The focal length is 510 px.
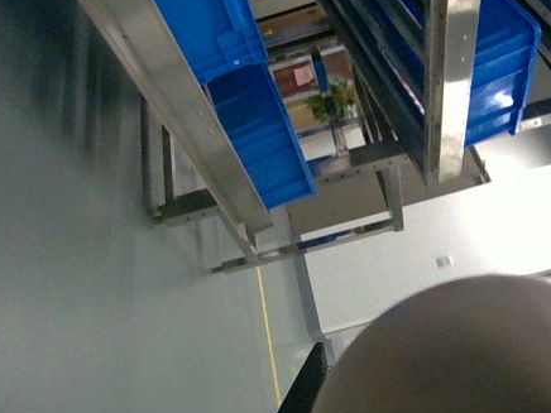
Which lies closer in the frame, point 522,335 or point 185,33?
point 522,335

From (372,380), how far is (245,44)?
1011mm

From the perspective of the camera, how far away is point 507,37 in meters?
1.031

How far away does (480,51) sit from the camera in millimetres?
1048

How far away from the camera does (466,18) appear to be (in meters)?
0.921

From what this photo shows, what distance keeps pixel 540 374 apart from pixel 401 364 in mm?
23

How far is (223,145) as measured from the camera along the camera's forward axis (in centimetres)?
112.2

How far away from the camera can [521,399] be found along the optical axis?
2.93 inches

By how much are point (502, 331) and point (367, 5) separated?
64.33 inches

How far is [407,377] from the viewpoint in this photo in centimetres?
8.4

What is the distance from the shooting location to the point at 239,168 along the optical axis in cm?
119.4

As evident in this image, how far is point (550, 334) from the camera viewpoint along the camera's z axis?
8.0 cm

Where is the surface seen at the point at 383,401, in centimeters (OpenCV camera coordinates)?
(1.9, 3.4, 8.4)

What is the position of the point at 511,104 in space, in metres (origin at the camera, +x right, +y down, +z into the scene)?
(0.569, -0.249, 1.197)

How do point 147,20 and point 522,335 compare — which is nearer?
point 522,335

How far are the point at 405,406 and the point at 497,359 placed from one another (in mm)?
17

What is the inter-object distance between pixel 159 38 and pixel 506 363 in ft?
2.929

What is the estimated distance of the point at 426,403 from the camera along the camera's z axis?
0.263ft

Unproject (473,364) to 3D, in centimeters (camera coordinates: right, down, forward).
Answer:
(3.3, 2.6, 8.0)
